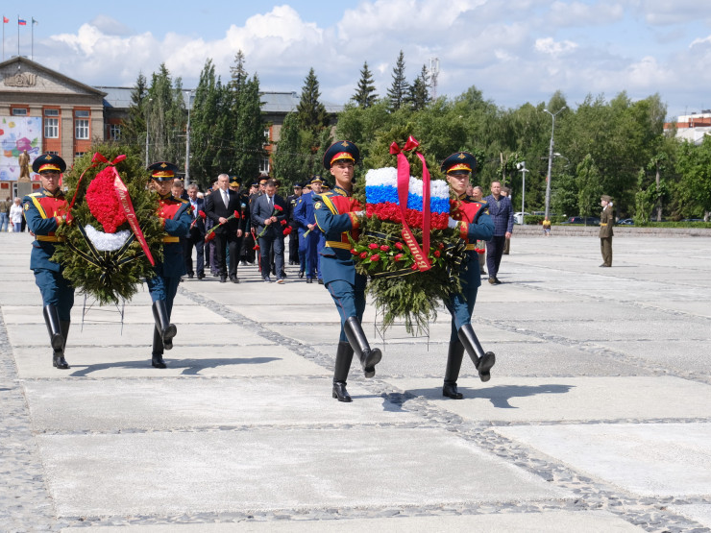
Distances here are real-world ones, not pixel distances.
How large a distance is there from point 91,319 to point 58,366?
13.2 feet

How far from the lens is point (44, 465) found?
5845 mm

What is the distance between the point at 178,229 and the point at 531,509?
5129 mm

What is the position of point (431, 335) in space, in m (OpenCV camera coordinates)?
(0.85, 0.77, 12.12)

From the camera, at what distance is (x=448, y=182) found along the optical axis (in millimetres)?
8070

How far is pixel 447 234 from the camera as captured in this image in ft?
25.5

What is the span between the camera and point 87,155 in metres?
9.47

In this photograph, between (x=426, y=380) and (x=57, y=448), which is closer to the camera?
(x=57, y=448)

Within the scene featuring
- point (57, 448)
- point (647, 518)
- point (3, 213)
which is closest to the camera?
point (647, 518)

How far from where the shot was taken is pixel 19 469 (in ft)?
18.9

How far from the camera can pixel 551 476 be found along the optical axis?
18.7 feet

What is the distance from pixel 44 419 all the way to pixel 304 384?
2215mm

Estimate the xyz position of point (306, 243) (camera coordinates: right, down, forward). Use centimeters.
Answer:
(-89, -41, 1954)

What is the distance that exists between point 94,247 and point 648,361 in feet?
16.7

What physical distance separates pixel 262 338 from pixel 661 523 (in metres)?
7.03

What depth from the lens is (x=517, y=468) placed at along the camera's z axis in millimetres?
5892

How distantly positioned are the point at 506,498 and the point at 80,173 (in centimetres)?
536

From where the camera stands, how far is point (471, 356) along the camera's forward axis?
7.64 metres

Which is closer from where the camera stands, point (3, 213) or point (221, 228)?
point (221, 228)

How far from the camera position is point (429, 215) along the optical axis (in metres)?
7.65

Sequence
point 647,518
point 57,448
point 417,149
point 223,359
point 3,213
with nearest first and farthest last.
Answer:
point 647,518
point 57,448
point 417,149
point 223,359
point 3,213

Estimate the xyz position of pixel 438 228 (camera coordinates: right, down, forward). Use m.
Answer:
(0.59, -0.27, 7.66)

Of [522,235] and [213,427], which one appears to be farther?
[522,235]
